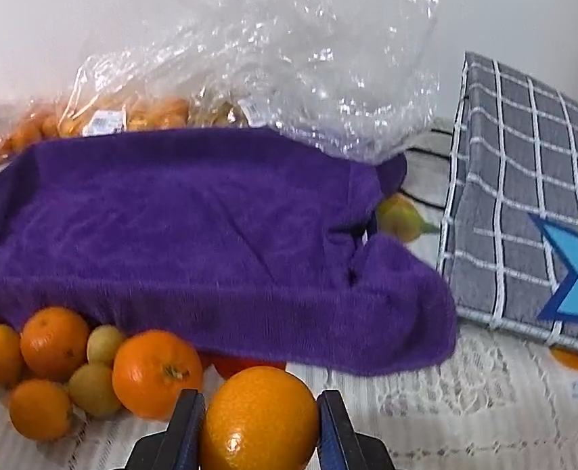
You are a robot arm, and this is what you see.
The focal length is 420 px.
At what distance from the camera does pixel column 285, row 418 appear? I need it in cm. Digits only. 9.3
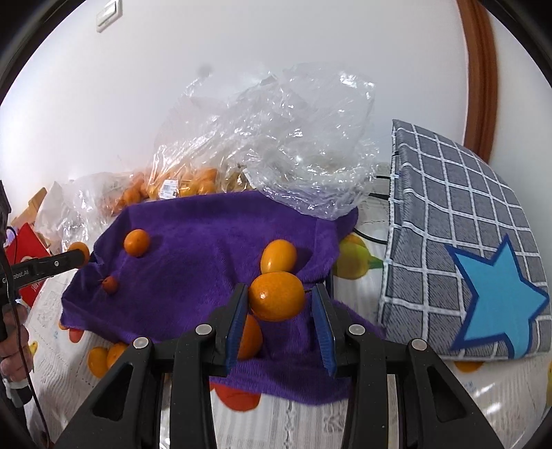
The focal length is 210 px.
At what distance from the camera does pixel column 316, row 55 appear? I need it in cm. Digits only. 27.5
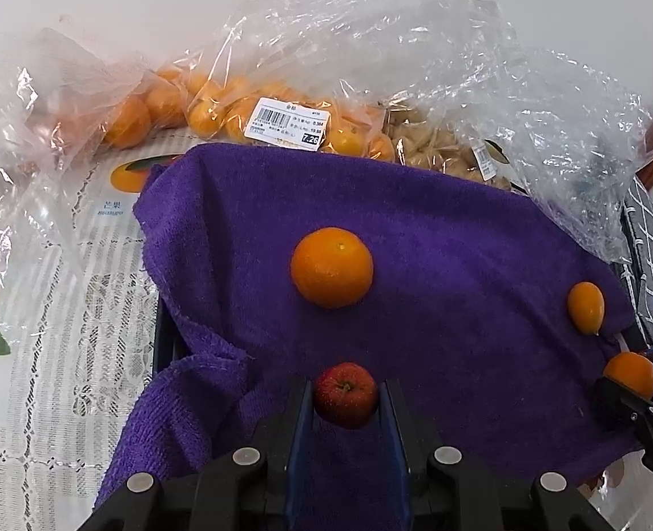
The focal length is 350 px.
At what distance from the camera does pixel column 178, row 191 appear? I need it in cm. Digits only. 15.8
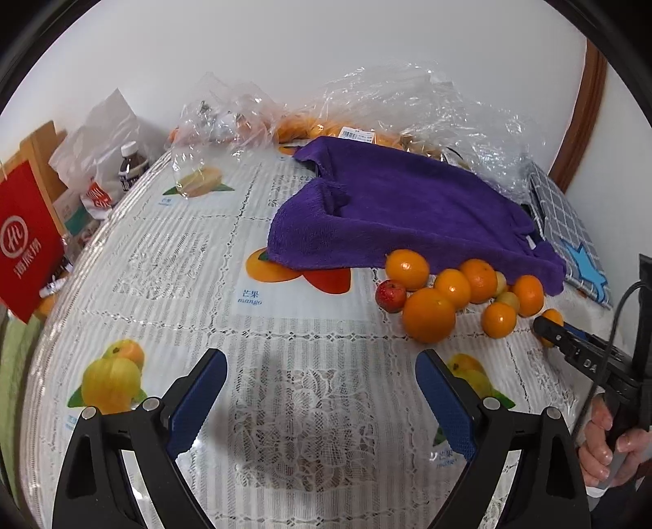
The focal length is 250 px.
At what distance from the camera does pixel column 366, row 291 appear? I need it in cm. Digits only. 19.2
